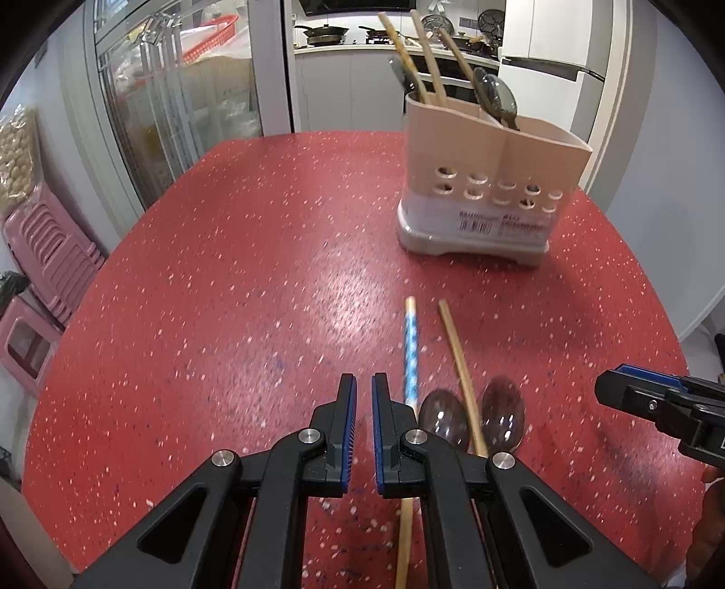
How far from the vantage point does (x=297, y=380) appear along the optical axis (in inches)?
6.85

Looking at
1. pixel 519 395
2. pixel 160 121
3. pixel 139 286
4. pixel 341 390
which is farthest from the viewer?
pixel 160 121

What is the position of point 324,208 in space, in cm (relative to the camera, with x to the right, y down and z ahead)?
(-4.6, -11.3, 29.4)

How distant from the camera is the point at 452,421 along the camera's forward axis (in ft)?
0.501

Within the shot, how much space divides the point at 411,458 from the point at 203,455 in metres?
0.143

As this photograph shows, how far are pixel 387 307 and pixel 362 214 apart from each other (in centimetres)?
12.6

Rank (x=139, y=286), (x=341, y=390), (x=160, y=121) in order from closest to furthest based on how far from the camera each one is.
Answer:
(x=341, y=390)
(x=139, y=286)
(x=160, y=121)

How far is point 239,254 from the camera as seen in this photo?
24.9cm

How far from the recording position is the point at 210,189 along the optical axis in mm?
347

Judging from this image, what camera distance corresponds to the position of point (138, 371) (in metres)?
0.171

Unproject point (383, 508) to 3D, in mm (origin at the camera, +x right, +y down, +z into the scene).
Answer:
(10, 110, 126)

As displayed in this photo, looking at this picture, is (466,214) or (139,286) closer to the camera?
(466,214)

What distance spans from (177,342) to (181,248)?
0.131m

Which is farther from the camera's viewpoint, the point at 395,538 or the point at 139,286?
the point at 139,286

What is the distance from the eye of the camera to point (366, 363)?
0.597 ft

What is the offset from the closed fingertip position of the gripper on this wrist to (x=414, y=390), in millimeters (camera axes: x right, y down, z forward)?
(30, 15, 34)

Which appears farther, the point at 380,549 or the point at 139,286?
the point at 139,286

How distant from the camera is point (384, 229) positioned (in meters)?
0.268

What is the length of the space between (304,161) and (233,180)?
113 millimetres

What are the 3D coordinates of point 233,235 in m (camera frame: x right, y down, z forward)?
(-0.142, -0.080, 0.269)

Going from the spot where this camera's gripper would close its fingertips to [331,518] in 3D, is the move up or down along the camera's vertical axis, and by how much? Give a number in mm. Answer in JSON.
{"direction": "down", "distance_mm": 81}

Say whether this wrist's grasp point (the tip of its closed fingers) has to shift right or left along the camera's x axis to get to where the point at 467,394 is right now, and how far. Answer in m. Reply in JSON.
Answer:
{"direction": "right", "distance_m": 0.064}

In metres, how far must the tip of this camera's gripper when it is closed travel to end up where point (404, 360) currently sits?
0.059

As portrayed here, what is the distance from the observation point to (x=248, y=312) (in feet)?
0.680

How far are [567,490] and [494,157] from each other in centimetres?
23.4

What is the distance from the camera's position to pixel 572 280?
0.231m

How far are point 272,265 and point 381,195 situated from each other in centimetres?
15.6
